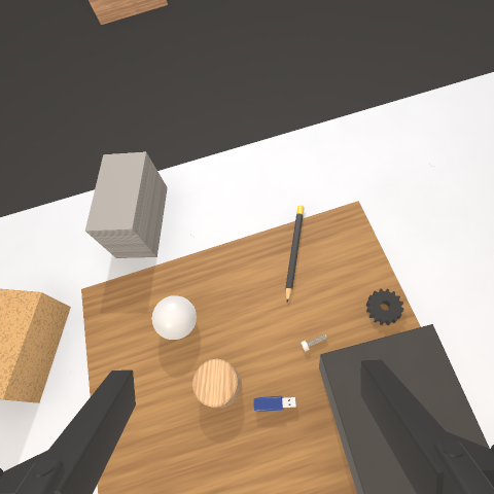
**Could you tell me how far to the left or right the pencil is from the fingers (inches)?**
About 2.1in right, I think.

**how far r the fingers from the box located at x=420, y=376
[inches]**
approx 7.5in

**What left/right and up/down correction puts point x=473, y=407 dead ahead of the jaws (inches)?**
Just 7.8in right and 4.6in down.

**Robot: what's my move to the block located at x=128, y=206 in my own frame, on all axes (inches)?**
Should be 4.6in left, 2.0in up and 10.3in forward.

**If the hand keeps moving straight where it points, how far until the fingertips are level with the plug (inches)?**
Approx. 7.2in.

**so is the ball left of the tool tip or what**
Yes.

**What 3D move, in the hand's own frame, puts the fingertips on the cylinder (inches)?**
The fingertips need to go 1.0in left, 4.0in down and 7.4in forward.

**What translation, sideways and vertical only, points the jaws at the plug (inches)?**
Roughly 1.0in right and 4.7in down.

